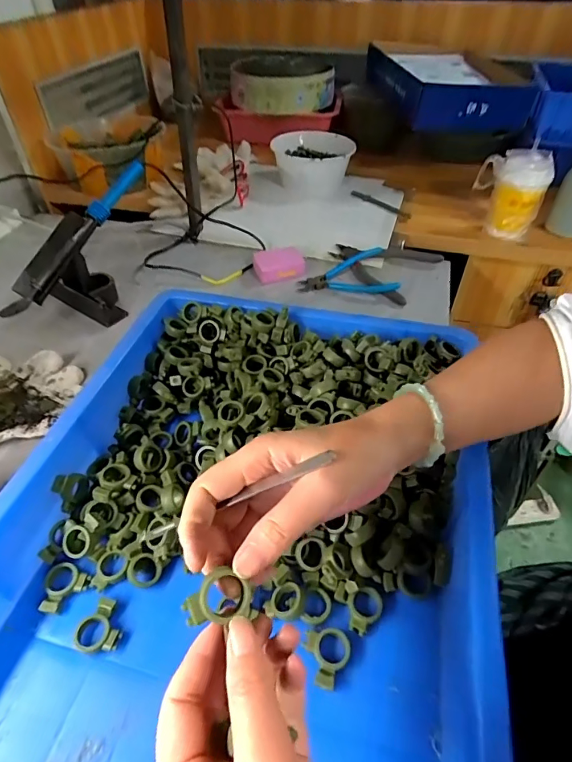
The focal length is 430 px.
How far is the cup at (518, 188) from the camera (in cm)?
73.8
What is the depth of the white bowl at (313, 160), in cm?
91.9
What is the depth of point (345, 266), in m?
0.677
